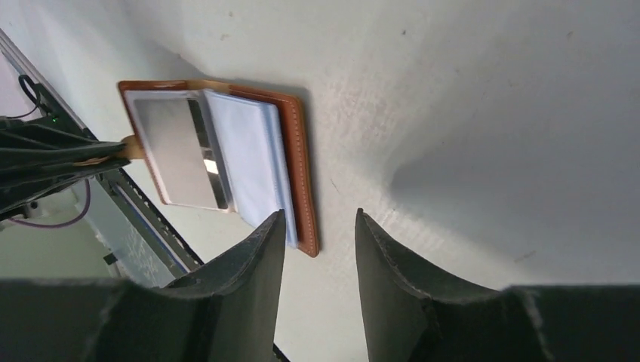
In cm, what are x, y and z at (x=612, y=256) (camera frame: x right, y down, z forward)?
(9.1, 2.4, 10.1)

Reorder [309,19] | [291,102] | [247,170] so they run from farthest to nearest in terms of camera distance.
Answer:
[247,170], [291,102], [309,19]

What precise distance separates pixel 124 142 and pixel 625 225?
0.929 ft

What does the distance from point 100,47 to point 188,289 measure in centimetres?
33.6

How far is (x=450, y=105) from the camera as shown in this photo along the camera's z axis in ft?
0.376

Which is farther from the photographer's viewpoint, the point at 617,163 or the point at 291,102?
the point at 291,102

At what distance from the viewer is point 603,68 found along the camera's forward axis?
0.276 feet

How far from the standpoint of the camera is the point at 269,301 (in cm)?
9.9

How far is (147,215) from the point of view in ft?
1.493

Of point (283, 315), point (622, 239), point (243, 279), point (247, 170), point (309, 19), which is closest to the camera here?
point (243, 279)

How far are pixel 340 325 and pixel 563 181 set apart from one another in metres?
0.180

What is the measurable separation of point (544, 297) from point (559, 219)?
0.306ft

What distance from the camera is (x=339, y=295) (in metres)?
0.217

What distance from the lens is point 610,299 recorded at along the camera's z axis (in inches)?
1.27

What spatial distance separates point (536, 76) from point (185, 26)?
19.2 centimetres

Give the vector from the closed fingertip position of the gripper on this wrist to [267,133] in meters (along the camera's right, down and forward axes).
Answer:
(-0.027, -0.042, 0.021)

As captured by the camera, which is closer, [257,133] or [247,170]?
[257,133]

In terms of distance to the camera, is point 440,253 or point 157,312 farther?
point 440,253

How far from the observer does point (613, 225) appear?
3.83 inches

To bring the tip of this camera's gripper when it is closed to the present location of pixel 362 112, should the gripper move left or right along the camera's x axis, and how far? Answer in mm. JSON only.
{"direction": "right", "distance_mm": 19}

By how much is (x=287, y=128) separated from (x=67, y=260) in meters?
1.362

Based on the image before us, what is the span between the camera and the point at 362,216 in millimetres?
133

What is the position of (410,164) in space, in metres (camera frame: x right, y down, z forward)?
(0.036, -0.007, 0.136)

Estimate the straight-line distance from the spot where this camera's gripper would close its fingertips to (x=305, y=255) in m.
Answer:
0.079

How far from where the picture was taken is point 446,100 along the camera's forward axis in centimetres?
11.4

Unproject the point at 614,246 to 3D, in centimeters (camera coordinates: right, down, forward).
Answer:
(9.0, 2.0, 10.0)

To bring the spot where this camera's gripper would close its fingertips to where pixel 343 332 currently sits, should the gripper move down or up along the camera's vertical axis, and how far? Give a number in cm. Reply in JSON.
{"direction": "down", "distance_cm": 9.3}
